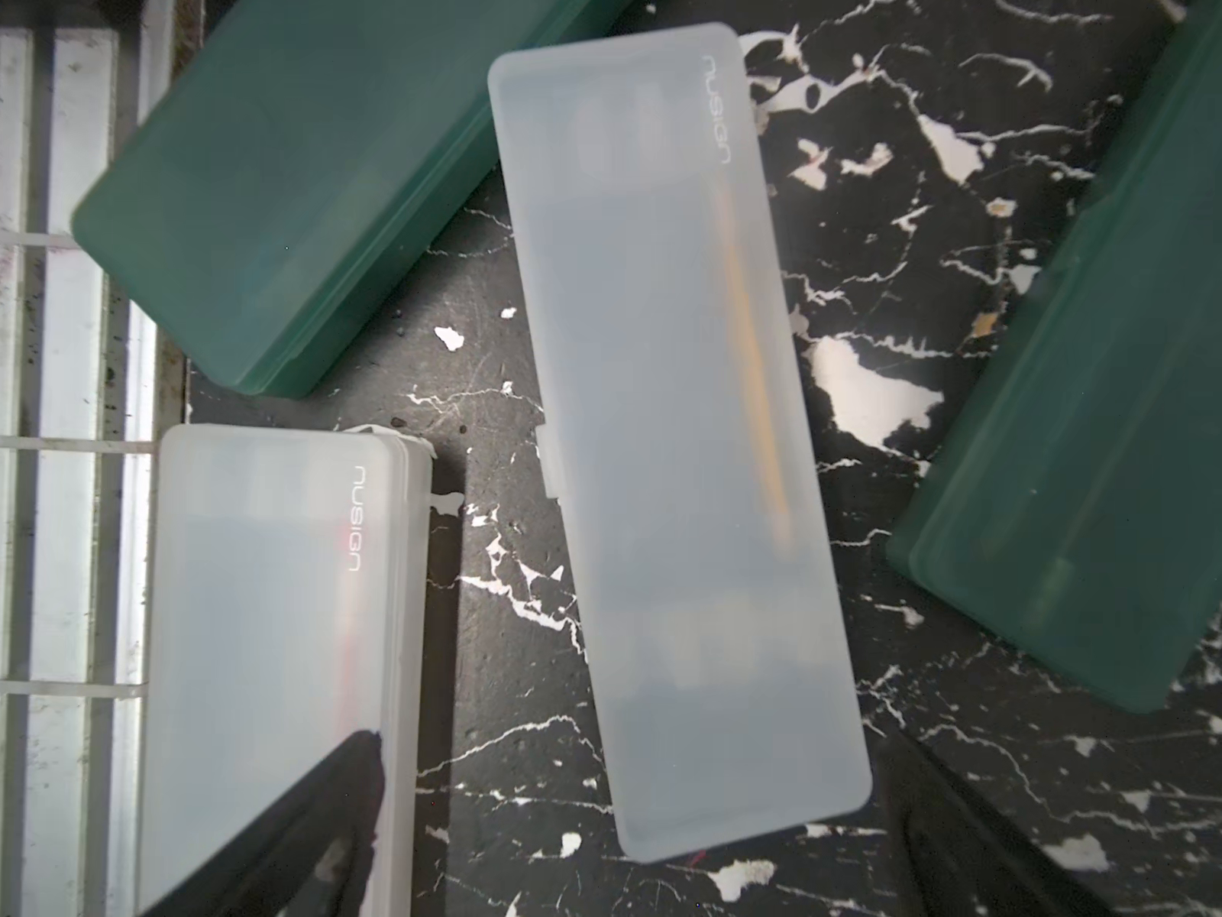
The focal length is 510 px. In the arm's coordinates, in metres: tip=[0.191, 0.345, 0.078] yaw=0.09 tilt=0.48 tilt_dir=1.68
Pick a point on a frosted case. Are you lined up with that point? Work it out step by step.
Frosted case: pixel (674, 434)
Spot straight below the gripper: (634, 673)
Gap right in the image ≈ 0.010 m
Gap up in the image ≈ 0.058 m
Image right, in the arm's axes = (cos(yaw), sin(yaw)) = (cos(0.09), sin(0.09)) = (0.996, 0.090)
Image up, in the arm's axes = (-sin(yaw), cos(yaw)) = (-0.090, 0.996)
Move = gap right * image right + gap up * image up = 0.010 * (0.996, 0.090) + 0.058 * (-0.090, 0.996) = (0.005, 0.059) m
New position = tip + move = (0.191, 0.345) + (0.005, 0.059) = (0.196, 0.404) m
Distance to move = sqrt(0.005^2 + 0.059^2) = 0.059 m
Lined up (within 0.02 m)? 0.059 >= 0.02, so no
